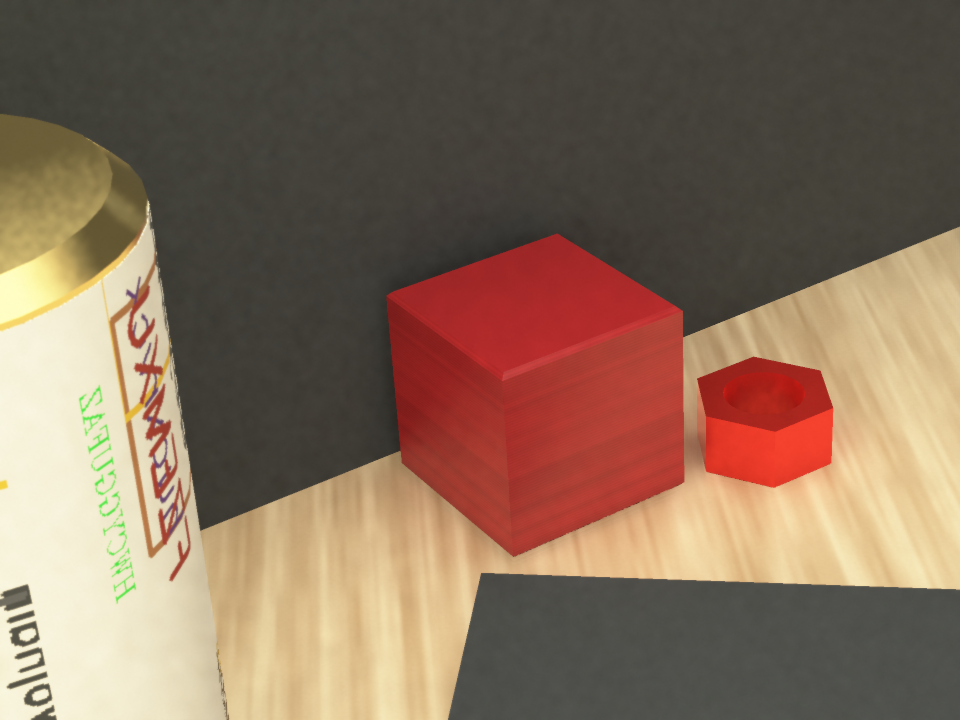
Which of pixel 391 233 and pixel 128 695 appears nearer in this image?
pixel 128 695

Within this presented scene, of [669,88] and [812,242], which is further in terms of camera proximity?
[812,242]

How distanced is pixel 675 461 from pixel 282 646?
88 mm

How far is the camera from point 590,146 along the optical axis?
1.401 feet

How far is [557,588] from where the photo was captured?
38.2 centimetres

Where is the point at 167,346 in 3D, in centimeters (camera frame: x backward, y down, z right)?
(-27.6, -0.2, -4.2)

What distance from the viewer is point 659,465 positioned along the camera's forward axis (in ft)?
1.34

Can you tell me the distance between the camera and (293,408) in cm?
41.1

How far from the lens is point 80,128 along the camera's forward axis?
14.15 inches

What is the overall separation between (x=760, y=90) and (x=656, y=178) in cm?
3.1

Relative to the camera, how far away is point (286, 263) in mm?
396

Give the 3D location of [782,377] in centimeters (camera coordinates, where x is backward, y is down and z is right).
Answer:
(-42.3, 0.4, 6.3)

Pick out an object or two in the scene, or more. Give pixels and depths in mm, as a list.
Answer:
- nut (764, 421): 408 mm

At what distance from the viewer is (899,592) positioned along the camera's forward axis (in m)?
0.38

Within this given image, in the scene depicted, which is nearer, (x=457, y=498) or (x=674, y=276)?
(x=457, y=498)

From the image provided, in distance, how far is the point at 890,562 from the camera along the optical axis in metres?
0.39

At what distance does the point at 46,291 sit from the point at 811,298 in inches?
10.44
